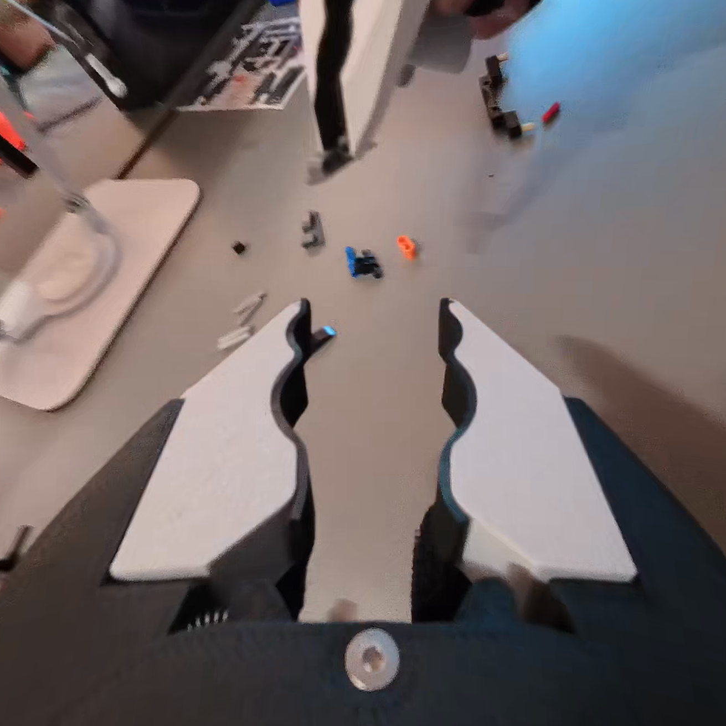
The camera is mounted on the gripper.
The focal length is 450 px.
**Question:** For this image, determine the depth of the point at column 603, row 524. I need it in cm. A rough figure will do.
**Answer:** approximately 7 centimetres

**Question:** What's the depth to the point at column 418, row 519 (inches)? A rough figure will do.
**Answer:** approximately 8 inches

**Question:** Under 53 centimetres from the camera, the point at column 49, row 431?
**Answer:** yes

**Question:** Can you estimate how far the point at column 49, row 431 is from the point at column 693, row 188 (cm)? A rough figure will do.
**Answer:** approximately 43 centimetres

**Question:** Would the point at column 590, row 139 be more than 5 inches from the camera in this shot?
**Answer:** yes

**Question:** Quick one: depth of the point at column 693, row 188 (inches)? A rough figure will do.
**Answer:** approximately 9 inches

